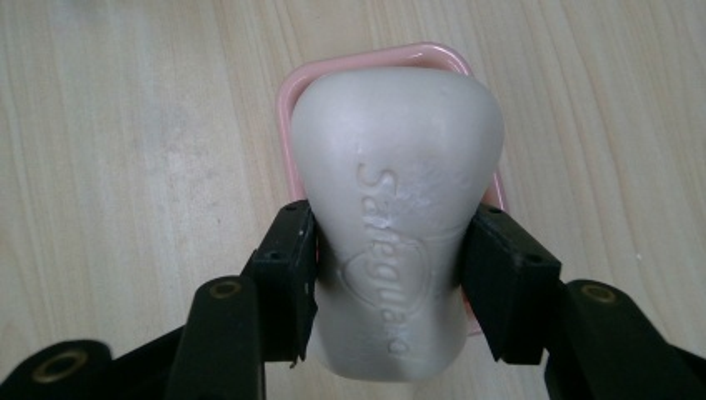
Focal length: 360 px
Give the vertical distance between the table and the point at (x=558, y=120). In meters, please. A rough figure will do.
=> It's 0.00 m up.
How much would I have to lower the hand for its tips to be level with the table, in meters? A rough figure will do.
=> The drop is 0.06 m.
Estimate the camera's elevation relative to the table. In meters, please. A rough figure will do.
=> The camera is at 0.18 m.
